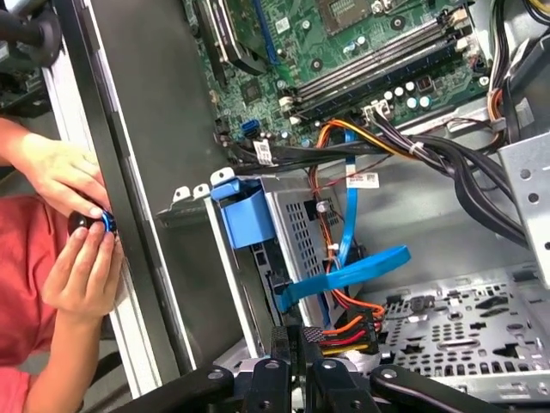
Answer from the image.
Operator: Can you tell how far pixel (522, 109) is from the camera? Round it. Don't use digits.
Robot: twenty-one centimetres
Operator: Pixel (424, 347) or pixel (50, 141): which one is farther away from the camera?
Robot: pixel (50, 141)
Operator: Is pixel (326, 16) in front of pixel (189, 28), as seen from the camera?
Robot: yes
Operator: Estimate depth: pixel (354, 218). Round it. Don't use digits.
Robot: twenty-seven centimetres
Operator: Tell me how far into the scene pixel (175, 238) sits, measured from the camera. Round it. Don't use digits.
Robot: twenty-seven centimetres
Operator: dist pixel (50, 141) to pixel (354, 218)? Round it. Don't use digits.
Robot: forty-seven centimetres
